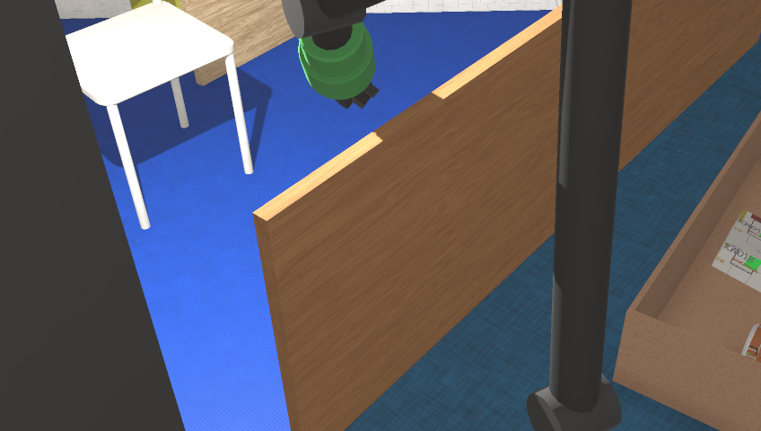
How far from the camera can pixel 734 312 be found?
3.669 ft

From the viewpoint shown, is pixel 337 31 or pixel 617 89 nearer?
pixel 617 89

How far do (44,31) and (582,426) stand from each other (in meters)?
0.953

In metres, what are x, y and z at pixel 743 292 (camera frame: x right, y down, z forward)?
(0.482, 0.102, 1.146)

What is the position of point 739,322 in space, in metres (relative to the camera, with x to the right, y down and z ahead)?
(0.459, 0.137, 1.105)

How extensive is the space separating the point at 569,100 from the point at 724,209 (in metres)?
0.756

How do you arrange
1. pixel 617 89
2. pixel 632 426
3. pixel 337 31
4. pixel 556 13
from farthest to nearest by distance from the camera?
pixel 556 13 > pixel 632 426 > pixel 337 31 > pixel 617 89

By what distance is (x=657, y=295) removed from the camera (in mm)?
1055

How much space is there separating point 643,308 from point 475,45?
96.61 inches

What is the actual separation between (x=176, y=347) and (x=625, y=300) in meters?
1.368

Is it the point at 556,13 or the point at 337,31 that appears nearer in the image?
the point at 337,31

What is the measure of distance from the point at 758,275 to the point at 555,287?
396 mm

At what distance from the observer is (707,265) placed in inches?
46.79

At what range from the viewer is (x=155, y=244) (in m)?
2.512

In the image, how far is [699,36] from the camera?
5.015 feet

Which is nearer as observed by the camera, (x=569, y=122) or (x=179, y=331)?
(x=569, y=122)

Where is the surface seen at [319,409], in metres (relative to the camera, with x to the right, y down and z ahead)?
(-0.073, 0.231, 1.031)

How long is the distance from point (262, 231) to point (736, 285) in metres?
0.680

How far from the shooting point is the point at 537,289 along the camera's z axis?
3.839 ft

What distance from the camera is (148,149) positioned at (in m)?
2.888

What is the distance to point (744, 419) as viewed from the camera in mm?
953

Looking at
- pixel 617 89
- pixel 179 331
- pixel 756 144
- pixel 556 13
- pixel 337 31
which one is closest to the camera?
pixel 617 89

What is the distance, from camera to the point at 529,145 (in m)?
1.181
